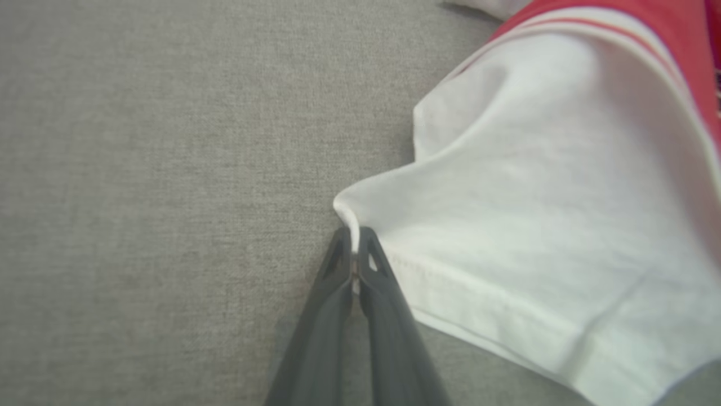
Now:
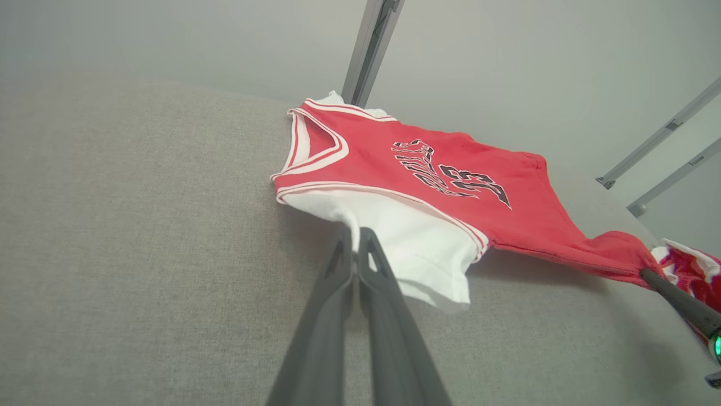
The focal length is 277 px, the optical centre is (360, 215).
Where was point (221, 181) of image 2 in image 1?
[202, 25]
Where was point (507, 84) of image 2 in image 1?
out of view
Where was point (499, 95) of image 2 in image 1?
out of view
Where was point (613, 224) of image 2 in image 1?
out of view
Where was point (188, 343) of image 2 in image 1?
[178, 385]
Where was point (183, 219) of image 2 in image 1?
[131, 106]
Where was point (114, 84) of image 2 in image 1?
out of view
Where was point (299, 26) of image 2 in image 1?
out of view
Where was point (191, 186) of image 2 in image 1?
[143, 38]
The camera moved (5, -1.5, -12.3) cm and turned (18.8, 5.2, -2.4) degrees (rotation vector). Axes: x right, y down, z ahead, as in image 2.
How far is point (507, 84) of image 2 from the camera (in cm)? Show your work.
Match in image 1: out of view, so can't triangulate
Depth by eye ~ 72.1 cm
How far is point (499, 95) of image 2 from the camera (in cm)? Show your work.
Match in image 1: out of view, so can't triangulate
Depth by eye ~ 74.4 cm
